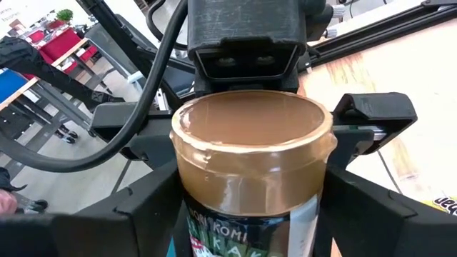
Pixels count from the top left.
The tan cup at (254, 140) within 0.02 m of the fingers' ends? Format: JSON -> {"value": false}
